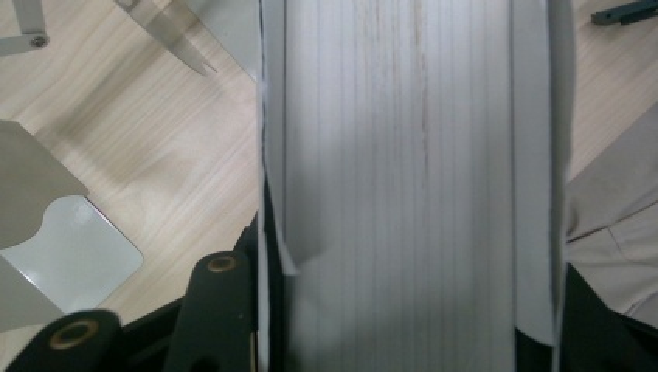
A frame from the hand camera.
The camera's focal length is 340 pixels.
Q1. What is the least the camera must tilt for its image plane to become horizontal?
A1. 7°

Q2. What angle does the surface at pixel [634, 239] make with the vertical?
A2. 69°

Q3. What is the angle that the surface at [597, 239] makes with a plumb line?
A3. 47°

